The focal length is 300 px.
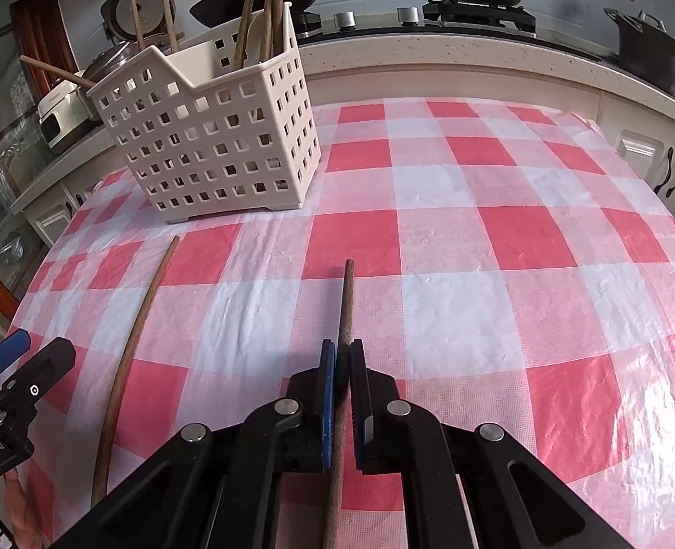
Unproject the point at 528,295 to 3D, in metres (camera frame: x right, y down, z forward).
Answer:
(0.103, 0.011, 0.136)

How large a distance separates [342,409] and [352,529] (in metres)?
0.053

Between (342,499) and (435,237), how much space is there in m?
0.151

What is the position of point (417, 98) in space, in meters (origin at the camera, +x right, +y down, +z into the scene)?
(0.109, -0.243, 0.348)

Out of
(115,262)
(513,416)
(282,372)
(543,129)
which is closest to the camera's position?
(513,416)

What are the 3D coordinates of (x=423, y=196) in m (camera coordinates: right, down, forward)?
(0.061, -0.056, 0.203)

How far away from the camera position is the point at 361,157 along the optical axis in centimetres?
25.4

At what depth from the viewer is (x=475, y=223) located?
0.177 meters

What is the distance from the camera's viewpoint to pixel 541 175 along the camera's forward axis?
0.202 m

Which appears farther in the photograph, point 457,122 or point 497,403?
point 457,122

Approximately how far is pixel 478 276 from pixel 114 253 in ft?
1.050

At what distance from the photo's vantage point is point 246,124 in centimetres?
16.6

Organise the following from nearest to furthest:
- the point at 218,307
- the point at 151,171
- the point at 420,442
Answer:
the point at 420,442, the point at 218,307, the point at 151,171

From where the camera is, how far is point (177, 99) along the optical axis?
0.152m

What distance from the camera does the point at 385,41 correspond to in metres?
0.281

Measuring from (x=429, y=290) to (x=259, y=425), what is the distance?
11.1 cm

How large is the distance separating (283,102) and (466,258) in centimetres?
14.9

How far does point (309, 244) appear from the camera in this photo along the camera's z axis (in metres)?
0.190

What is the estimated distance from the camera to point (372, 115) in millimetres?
324

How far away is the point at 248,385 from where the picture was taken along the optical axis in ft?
0.440

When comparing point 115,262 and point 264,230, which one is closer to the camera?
point 264,230

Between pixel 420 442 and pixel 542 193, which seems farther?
pixel 542 193

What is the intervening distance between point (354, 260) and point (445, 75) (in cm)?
32.3
